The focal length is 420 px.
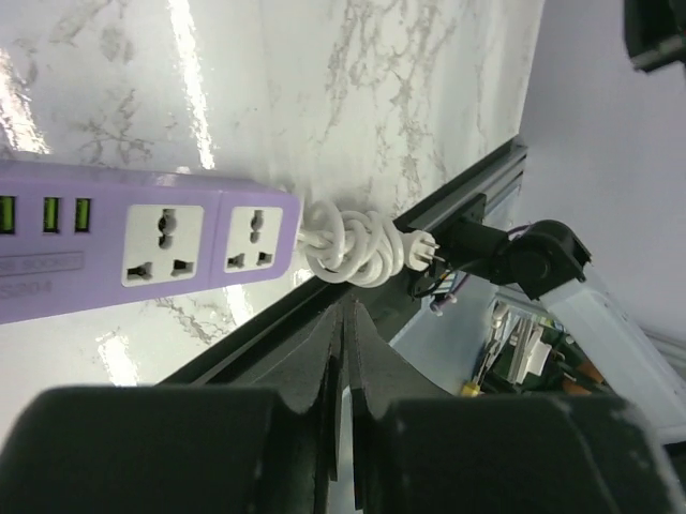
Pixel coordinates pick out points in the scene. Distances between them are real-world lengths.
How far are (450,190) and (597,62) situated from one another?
0.329 meters

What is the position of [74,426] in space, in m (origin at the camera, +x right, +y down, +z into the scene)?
(-0.022, 0.013, 0.033)

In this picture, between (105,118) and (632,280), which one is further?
(632,280)

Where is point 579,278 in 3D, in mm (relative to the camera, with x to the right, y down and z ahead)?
(239, 21, 432)

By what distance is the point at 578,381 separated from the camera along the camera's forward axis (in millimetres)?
1414

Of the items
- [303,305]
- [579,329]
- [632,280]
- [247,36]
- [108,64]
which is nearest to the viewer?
[108,64]

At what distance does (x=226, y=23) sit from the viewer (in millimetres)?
198

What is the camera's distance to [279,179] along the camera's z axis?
261 mm

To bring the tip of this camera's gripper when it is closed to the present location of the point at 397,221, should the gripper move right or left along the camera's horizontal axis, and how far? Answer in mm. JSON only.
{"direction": "right", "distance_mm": 49}

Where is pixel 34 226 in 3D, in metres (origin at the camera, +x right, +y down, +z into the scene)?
(-0.101, -0.010, 0.133)

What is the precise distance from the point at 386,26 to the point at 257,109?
13.3 cm

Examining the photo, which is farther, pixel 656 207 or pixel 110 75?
pixel 656 207

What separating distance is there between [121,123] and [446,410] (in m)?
0.188

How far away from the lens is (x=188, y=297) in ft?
0.761

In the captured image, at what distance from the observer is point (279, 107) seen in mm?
242

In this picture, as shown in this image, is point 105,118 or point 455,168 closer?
point 105,118

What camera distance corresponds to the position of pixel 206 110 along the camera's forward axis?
20.5 cm

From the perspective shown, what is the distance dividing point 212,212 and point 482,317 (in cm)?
74.0

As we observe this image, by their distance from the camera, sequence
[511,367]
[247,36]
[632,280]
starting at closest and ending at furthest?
[247,36] → [632,280] → [511,367]

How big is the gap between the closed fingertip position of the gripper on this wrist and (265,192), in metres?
0.091

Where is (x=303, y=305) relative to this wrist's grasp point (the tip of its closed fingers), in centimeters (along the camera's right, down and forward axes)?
(-3.4, 1.9, 18.6)

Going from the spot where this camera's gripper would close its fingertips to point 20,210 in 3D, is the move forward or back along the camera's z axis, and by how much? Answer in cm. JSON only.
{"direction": "back", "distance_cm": 2.0}

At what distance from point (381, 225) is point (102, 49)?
19.7 cm

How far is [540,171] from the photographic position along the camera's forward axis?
731 mm

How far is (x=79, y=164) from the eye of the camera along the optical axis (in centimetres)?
16.7

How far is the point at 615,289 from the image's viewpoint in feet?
2.447

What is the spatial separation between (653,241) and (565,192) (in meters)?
0.156
